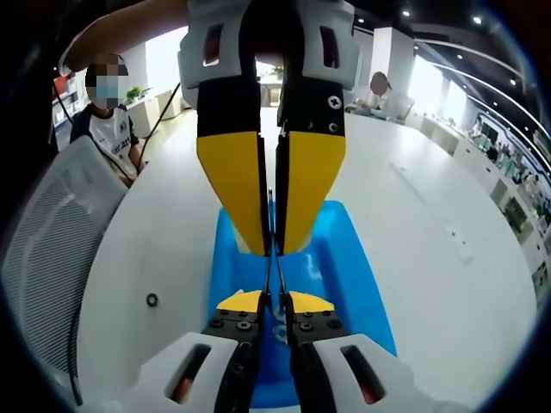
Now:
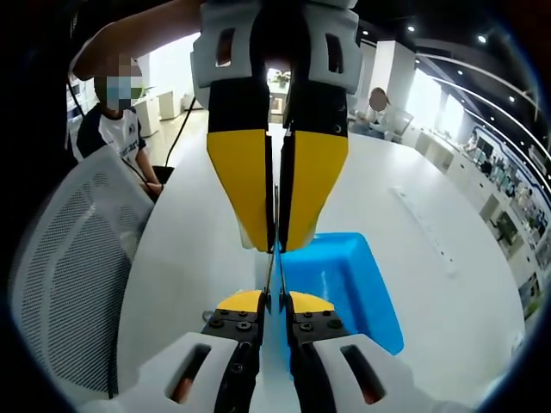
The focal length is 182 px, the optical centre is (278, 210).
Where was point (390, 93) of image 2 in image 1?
[391, 78]
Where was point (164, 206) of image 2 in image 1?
[139, 192]
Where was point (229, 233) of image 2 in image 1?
[192, 212]
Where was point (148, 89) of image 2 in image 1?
[146, 91]
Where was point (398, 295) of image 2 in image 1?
[398, 286]
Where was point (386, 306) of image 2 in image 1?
[375, 302]
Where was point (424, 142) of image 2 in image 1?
[428, 127]
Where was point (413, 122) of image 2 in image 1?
[415, 108]
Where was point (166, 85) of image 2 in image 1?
[164, 85]
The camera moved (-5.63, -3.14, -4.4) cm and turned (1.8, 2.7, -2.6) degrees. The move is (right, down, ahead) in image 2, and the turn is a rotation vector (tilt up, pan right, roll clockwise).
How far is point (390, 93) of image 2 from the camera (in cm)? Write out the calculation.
In image 1: (391, 78)
Lens distortion: too large to triangulate
Depth ≈ 261.1 cm
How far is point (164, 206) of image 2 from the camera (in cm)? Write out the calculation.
In image 1: (139, 192)
Lens distortion: too large to triangulate
Depth ≈ 29.8 cm
